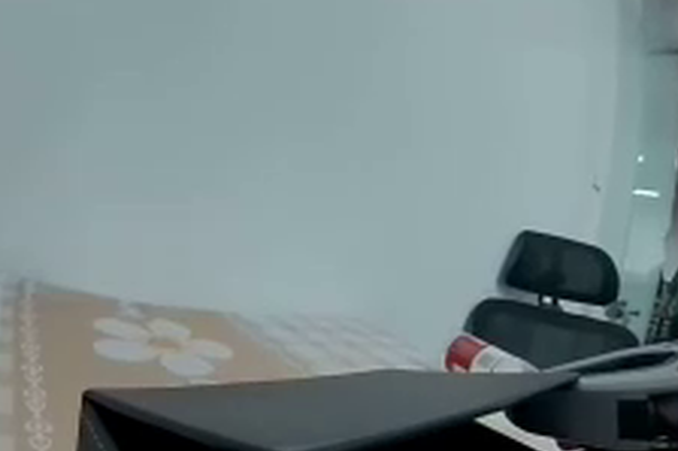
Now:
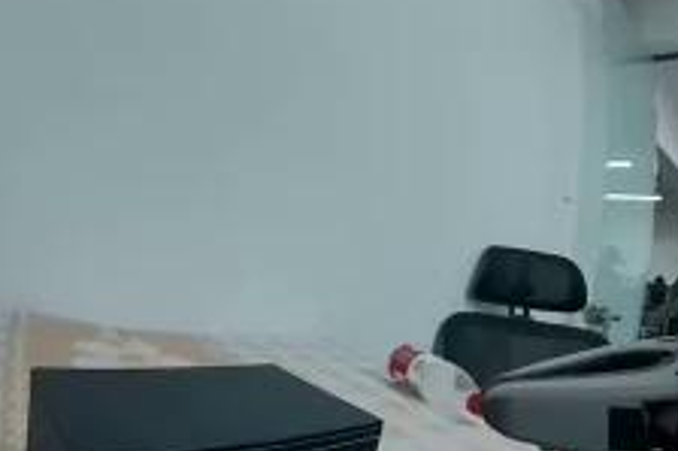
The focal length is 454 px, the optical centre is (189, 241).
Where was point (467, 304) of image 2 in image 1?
[498, 290]
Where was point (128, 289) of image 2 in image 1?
[151, 259]
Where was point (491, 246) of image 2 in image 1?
[525, 231]
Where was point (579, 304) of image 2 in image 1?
[611, 296]
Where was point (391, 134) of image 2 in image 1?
[438, 104]
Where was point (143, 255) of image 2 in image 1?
[170, 222]
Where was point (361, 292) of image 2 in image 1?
[398, 273]
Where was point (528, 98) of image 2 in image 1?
[567, 79]
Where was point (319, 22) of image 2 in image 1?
out of view
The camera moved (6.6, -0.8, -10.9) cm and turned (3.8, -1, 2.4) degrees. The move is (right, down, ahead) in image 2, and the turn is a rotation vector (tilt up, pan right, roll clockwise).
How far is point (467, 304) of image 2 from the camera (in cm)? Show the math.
In image 1: (498, 290)
Lens distortion: too large to triangulate
Depth by eye ≈ 119.3 cm
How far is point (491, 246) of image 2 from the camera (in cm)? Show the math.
In image 1: (525, 231)
Lens distortion: too large to triangulate
Depth by eye ≈ 121.1 cm
